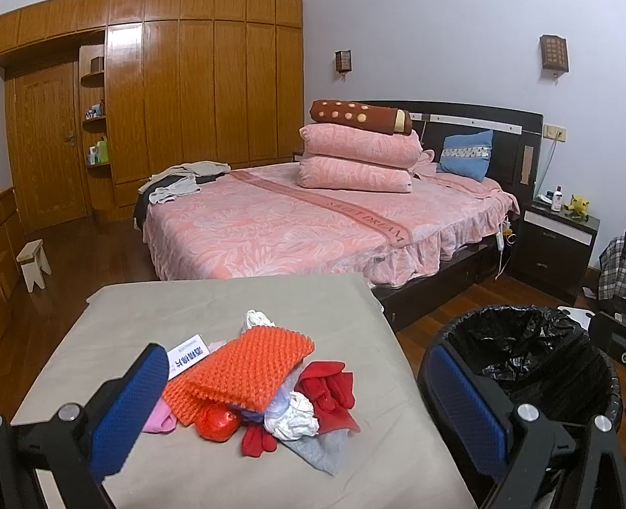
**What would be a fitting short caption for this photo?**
Colourful clutter in a bedroom

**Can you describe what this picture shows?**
A gripper's two blue-padded fingers frame a pile of colourful items on a beige surface, with a lined bin beside it and a bedroom with wooden cupboards behind.

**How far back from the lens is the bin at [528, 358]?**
474 millimeters

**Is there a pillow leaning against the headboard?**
Yes, a blue pillow is leaning against it.

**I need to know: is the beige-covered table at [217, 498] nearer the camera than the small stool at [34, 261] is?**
yes

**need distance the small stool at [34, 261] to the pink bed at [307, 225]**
1823 millimeters

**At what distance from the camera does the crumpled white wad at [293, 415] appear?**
299 millimeters

